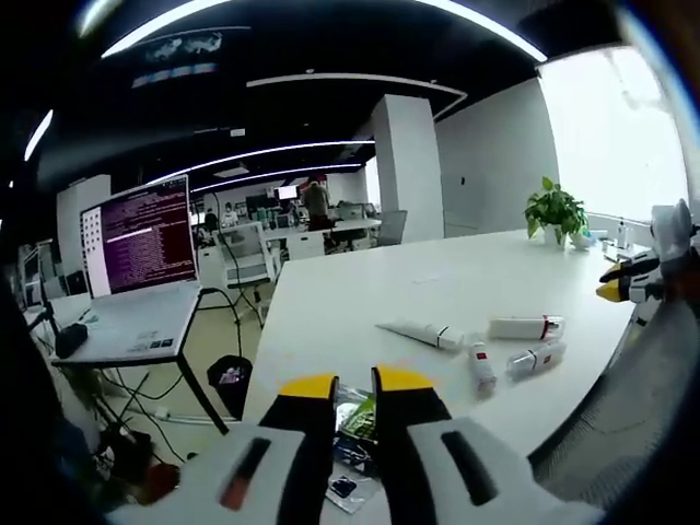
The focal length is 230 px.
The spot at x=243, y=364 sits 1045 mm from the camera.
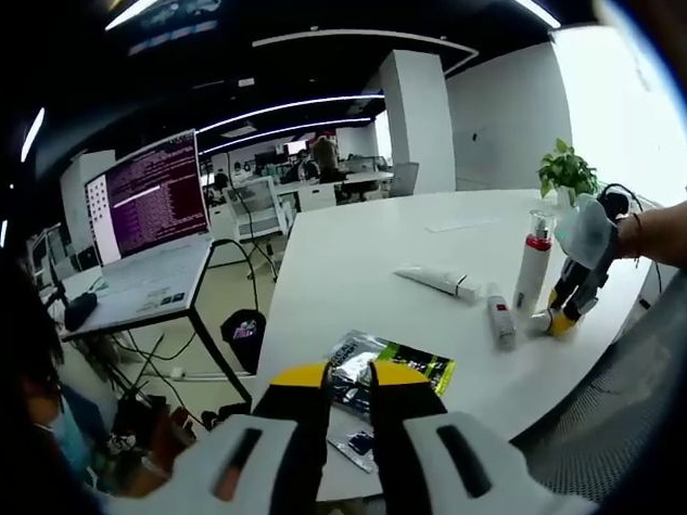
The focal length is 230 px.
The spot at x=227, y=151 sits 4859 mm from the camera.
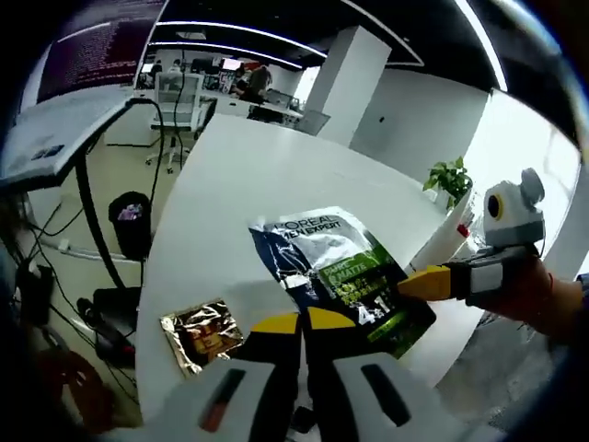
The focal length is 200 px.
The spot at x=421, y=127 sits 2479 mm from the camera.
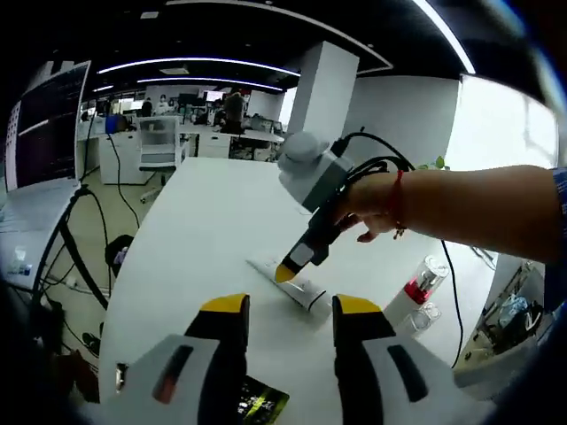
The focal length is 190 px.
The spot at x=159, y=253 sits 297 mm from the camera.
